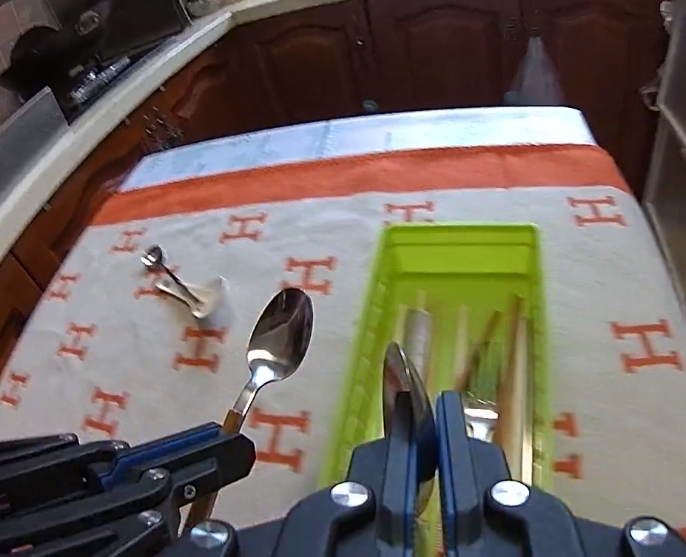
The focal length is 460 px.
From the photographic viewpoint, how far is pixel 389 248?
337mm

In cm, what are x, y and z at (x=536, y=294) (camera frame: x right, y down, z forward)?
(12.6, 1.1, 27.8)

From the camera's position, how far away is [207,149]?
63.9cm

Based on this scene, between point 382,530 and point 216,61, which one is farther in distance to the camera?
point 216,61

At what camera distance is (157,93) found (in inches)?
31.64

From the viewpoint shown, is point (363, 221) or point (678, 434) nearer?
point (678, 434)

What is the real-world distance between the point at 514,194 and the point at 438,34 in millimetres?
742

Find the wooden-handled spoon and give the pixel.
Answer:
(279,332)

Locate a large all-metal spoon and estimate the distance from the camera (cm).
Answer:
[407, 380], 11.6 cm

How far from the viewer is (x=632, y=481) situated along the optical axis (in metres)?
0.204

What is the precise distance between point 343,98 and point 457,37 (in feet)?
1.102

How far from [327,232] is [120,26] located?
3.126 ft

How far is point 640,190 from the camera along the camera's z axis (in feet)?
3.507

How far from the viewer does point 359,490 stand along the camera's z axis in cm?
7.9

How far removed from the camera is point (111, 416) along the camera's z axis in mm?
342

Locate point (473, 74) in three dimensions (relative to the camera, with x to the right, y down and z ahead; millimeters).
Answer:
(304, -505, 997)

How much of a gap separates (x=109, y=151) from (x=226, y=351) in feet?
1.794

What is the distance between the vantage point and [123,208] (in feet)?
1.909

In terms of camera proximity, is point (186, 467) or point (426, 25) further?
point (426, 25)
